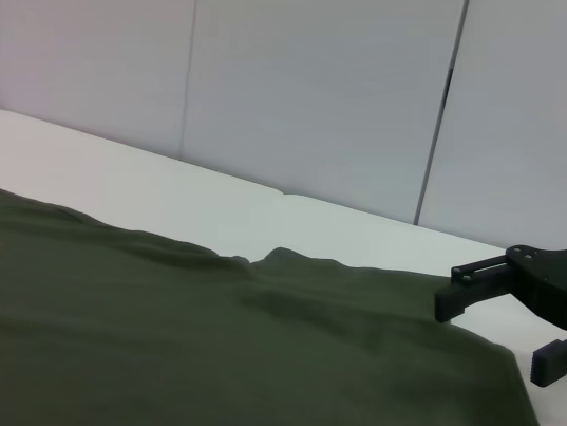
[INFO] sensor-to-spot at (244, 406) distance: 365mm
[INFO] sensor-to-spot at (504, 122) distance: 753mm
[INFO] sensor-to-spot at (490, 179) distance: 773mm
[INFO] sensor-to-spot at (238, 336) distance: 444mm
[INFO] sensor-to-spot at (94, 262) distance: 534mm
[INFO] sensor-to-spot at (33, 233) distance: 579mm
